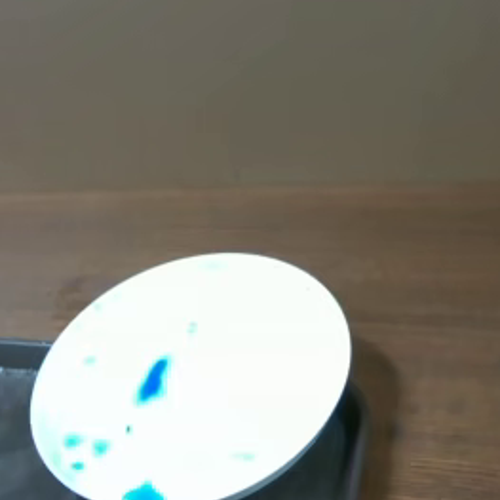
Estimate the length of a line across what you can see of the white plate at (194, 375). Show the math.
Actual size ≈ 17.6 cm
Edges: (42, 459), (340, 310)
Apparent size = √((340 - 42)² + (459 - 310)²) = 333 px
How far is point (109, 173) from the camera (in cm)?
68.4
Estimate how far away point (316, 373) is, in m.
0.338
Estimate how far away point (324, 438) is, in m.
0.329
